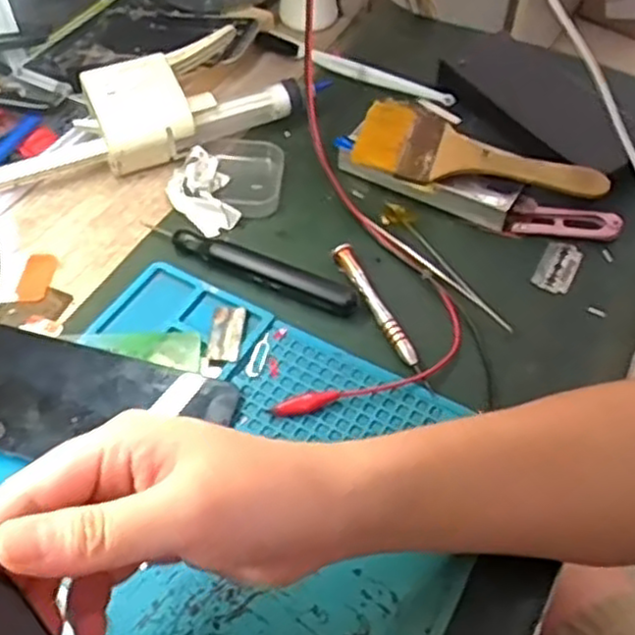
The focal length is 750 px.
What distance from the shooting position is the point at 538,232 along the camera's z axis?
49.3cm

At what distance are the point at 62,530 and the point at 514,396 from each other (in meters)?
0.26

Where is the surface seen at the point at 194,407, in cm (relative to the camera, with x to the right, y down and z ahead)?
(-6.6, 4.9, 40.7)

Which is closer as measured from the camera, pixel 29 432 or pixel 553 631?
pixel 29 432

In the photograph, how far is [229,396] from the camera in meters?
0.41

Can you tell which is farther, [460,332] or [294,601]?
[460,332]

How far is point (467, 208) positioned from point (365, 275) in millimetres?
89

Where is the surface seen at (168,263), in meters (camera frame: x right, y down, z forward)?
(-0.093, -0.034, 0.470)

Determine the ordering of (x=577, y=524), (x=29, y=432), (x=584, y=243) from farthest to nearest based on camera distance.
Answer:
(x=584, y=243) > (x=29, y=432) > (x=577, y=524)

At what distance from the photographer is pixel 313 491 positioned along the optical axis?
27.4cm

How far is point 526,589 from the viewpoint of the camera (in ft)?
1.13

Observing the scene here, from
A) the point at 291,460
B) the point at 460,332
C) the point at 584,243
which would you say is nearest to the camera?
the point at 291,460

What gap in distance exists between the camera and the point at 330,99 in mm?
598

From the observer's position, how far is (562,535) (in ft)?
1.07

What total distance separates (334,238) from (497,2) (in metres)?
0.97

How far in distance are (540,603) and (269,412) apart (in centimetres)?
16.3

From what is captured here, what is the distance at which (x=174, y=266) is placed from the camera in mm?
469

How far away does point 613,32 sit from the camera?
88.33 inches

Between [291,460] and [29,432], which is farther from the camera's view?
[29,432]

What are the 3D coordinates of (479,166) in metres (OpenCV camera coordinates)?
(0.107, -0.100, 0.493)

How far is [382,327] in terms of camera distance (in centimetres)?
44.4

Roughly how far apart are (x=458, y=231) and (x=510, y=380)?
0.12 metres

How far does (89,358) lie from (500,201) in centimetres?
27.3
